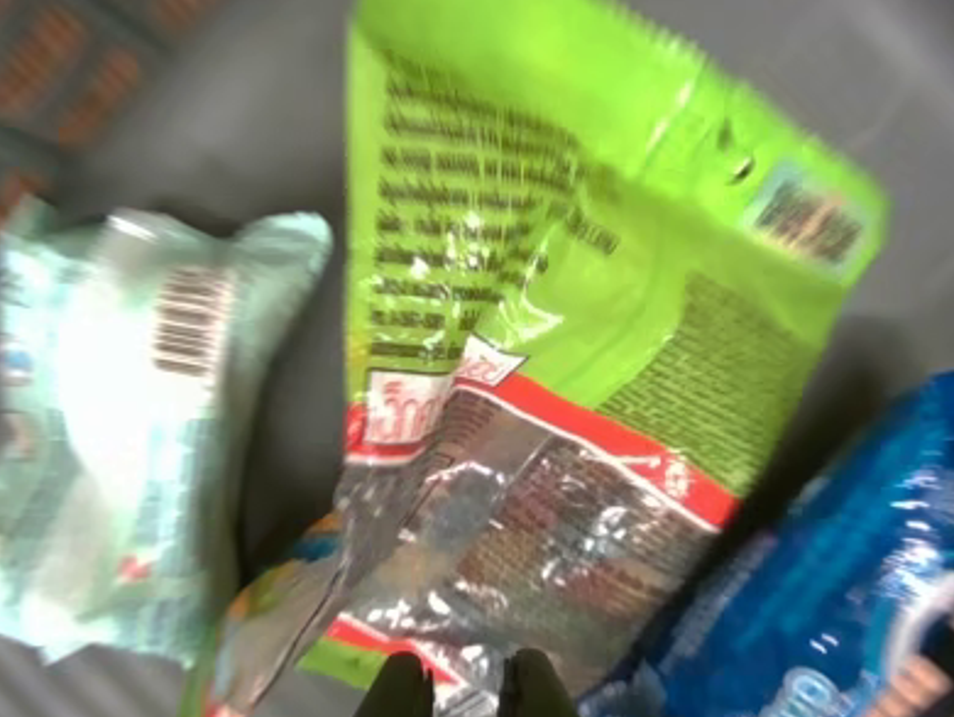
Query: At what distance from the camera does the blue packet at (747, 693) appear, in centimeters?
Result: Around 17.4 centimeters
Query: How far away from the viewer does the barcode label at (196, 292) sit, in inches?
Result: Around 7.3 inches
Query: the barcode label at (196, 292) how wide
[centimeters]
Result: Around 1.6 centimeters
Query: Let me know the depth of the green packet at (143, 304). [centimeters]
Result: Around 18.4 centimeters
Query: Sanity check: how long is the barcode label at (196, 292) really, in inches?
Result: Around 1.0 inches
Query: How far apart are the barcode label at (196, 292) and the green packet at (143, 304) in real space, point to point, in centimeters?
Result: Around 1.3 centimeters
